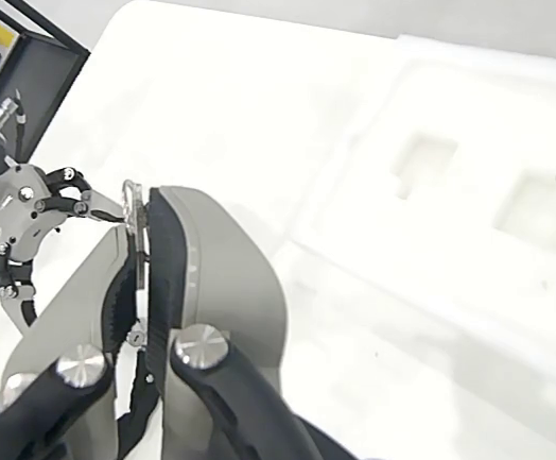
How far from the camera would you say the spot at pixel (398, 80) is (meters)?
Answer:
The spot at pixel (398, 80) has a depth from the camera of 0.46 m.
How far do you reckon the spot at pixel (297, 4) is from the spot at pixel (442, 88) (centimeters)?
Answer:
distance from the spot at pixel (297, 4) to the spot at pixel (442, 88) is roughly 115 cm
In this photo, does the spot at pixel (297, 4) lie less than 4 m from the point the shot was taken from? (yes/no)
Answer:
yes
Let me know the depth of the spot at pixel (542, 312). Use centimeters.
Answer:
The range from the camera to the spot at pixel (542, 312) is 37 cm.
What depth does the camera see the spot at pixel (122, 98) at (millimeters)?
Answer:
The range from the camera to the spot at pixel (122, 98) is 691 mm.
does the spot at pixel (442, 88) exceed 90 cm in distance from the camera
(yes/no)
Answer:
no
